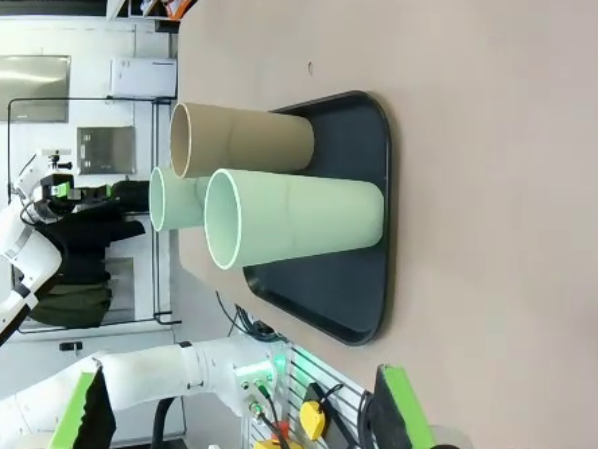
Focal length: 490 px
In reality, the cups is 0.072m wide.
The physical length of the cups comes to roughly 0.172m.
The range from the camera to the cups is 0.409m.
